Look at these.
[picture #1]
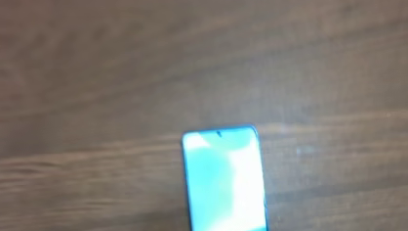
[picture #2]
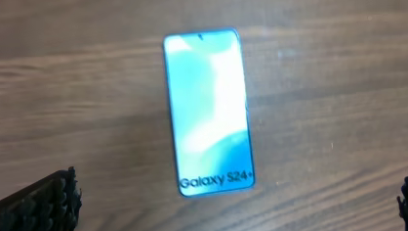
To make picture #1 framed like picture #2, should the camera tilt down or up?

Down.

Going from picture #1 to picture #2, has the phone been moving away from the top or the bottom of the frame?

The bottom.

